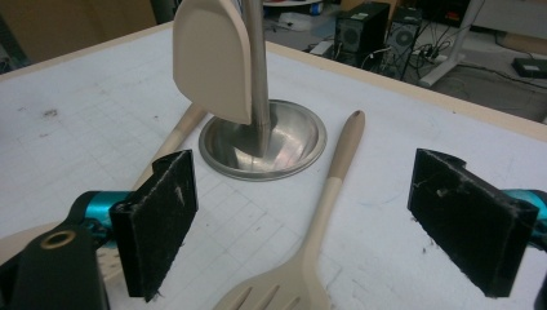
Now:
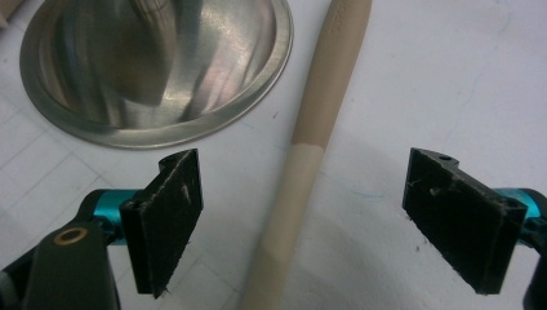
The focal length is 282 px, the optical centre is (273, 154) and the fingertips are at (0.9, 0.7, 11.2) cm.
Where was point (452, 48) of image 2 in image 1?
[408, 145]
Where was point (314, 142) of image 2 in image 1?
[337, 177]
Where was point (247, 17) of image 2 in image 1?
[302, 129]
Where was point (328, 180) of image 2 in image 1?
[345, 197]
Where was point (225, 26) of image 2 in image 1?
[291, 133]
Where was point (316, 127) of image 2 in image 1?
[338, 171]
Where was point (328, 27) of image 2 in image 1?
[344, 134]
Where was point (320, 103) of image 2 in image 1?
[340, 162]
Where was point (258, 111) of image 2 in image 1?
[310, 168]
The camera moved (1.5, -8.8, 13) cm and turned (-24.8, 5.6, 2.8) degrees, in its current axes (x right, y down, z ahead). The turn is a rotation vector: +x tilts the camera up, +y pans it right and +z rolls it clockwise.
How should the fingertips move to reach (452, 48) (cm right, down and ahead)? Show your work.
Same point in image 1: (408, 145)
Lens distortion: small
Without the rotation = (408, 145) rotated by (24.8, -5.6, -2.8) degrees = (385, 9)
Shift in x = 385 − 452 = -67 px
Pixels from centre = 385 − 273 = 112 px
Depth = (focal length × move right − pixels from centre × move ahead) / shift = (282 × 1.5 − 112 × 13) / (-67) = (423 − 1456) / (-67) = -1033 / (-67) = 15.4 cm
Right of the camera = (x − centre x) × depth / focal length = (452 − 273) × 15.4 / 282 = 9.8 cm
Down from the camera = (y − centre y) × depth / focal length = (48 − 154) × 15.4 / 282 = -5.8 cm
Offset = (right, down, depth) − fingertips = (9.8, -5.8, 15.4) − (0.9, 0.7, 11.2) = (8.9, -6.5, 4.2) cm
Would closing now pinch that exact spot? no
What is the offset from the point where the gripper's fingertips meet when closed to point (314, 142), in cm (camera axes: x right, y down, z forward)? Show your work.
Same point in image 1: (337, 177)
Lens distortion: small
Without the rotation = (337, 177) rotated by (24.8, -5.6, -2.8) degrees = (309, 49)
Shift in y = 49 − 142 = -93 px
Pixels from centre = 49 − 154 = -105 px
Depth = (focal length × move down − pixels from centre × move ahead) / shift = (282 × (-8.8) − (-105) × 13) / (-93) = (-2481.6 − (-1365)) / (-93) = -1116.6 / (-93) = 12.0 cm
Right of the camera = (x − centre x) × depth / focal length = (314 − 273) × 12.0 / 282 = 1.7 cm
Down from the camera = (y − centre y) × depth / focal length = (142 − 154) × 12.0 / 282 = -0.5 cm
Offset = (right, down, depth) − fingertips = (1.7, -0.5, 12.0) − (0.9, 0.7, 11.2) = (0.8, -1.2, 0.8) cm
Would closing now pinch that exact spot? maybe
